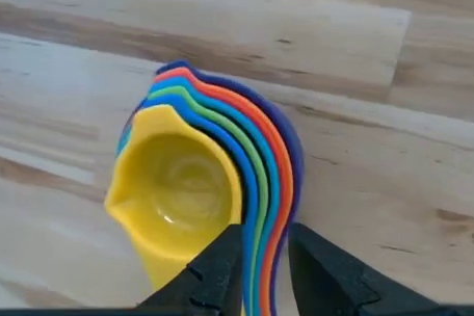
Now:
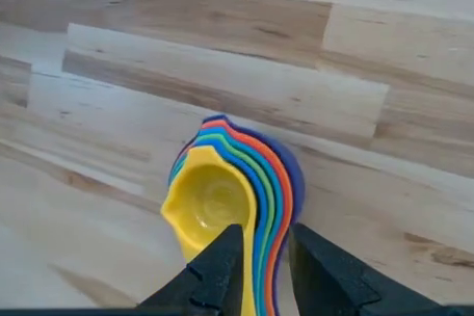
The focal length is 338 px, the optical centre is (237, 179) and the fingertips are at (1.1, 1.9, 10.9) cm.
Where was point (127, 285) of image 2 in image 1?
[86, 295]
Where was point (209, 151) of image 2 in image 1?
[166, 113]
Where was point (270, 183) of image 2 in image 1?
[260, 156]
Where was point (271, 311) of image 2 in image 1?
out of view
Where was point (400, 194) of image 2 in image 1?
[431, 161]
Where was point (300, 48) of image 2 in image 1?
out of view
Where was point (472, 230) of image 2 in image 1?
out of view
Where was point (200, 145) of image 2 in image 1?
[152, 105]
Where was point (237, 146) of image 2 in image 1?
[207, 103]
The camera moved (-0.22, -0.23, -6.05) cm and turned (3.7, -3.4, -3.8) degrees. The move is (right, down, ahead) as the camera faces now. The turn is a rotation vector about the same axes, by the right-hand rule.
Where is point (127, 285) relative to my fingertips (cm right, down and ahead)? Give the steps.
Same point in image 1: (86, 295)
Lens distortion: small
Corrected for the turn = (86, 295) rotated by (-3.7, 3.4, 3.8) degrees = (98, 307)
Disparity in x = 98 - 127 = -29 px
Pixels from centre = 98 - 237 = -139 px
Depth = (focal length · move right - pixels from centre · move ahead) / disparity = (338 · (-0.22) - (-139) · (-6.05)) / (-29) = (-74.36 - 840.95) / (-29) = -915.31 / (-29) = 31.6 cm
Right of the camera = (x - centre x) · depth / focal length = (127 - 237) · 31.6 / 338 = -10.3 cm
Down from the camera = (y - centre y) · depth / focal length = (285 - 179) · 31.6 / 338 = 9.9 cm
Offset = (right, down, depth) - fingertips = (-10.3, 9.9, 31.6) - (1.1, 1.9, 10.9) = (-11.4, 8.0, 20.7) cm
Is that point where the fingertips would close? no
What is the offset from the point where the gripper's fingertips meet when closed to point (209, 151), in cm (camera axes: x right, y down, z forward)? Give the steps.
Same point in image 1: (166, 113)
Lens distortion: small
Corrected for the turn = (166, 113) rotated by (-3.7, 3.4, 3.8) degrees = (191, 132)
Disparity in y = 132 - 151 = -19 px
Pixels from centre = 132 - 179 = -47 px
Depth = (focal length · move down - pixels from centre · move ahead) / disparity = (338 · (-0.23) - (-47) · (-6.05)) / (-19) = (-77.74 - 284.35) / (-19) = -362.09 / (-19) = 19.1 cm
Right of the camera = (x - centre x) · depth / focal length = (209 - 237) · 19.1 / 338 = -1.6 cm
Down from the camera = (y - centre y) · depth / focal length = (151 - 179) · 19.1 / 338 = -1.6 cm
Offset = (right, down, depth) - fingertips = (-1.6, -1.6, 19.1) - (1.1, 1.9, 10.9) = (-2.7, -3.5, 8.2) cm
Is that point where the fingertips would close? no
